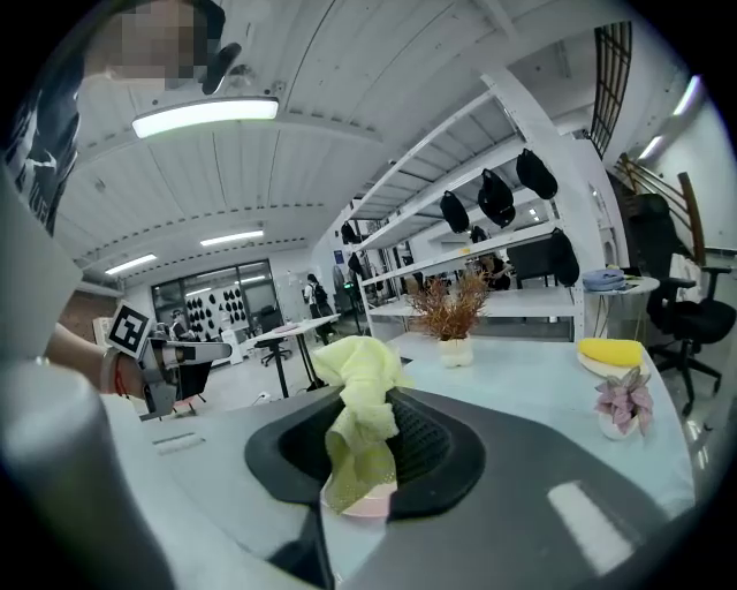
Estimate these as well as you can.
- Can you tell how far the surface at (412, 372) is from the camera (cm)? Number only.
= 46.9
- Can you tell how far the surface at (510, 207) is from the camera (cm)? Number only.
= 67.2
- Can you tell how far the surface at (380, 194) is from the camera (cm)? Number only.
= 163.1
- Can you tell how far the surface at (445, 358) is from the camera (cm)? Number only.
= 43.6
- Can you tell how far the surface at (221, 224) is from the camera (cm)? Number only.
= 237.2
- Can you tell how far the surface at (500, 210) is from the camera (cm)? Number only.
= 70.7
